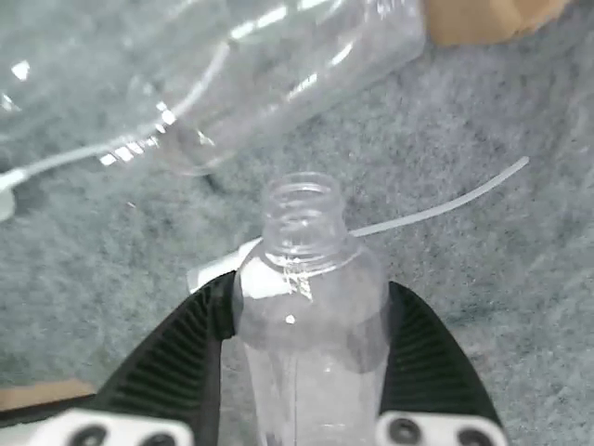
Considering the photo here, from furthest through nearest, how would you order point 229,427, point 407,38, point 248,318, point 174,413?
point 229,427
point 407,38
point 248,318
point 174,413

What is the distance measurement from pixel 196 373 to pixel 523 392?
20.1cm

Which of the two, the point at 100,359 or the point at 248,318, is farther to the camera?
the point at 100,359

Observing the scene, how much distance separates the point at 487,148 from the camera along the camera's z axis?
0.18m

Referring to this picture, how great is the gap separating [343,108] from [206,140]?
0.06m

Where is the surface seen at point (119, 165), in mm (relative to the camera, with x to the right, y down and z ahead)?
(-76, -24, 171)

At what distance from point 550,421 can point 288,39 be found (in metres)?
0.24

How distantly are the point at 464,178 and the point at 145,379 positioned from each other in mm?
150

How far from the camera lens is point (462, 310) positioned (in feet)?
0.67

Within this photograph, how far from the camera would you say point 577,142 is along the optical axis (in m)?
0.18

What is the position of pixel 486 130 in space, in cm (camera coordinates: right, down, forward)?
(7.7, -4.0, 17.9)

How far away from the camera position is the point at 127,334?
196mm

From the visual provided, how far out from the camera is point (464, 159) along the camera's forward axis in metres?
0.18

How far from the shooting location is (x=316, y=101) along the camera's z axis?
0.556 feet

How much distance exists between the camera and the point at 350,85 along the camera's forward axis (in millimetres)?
169

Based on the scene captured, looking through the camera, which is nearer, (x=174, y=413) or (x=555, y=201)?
(x=174, y=413)

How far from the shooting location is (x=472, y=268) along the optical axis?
0.20 m
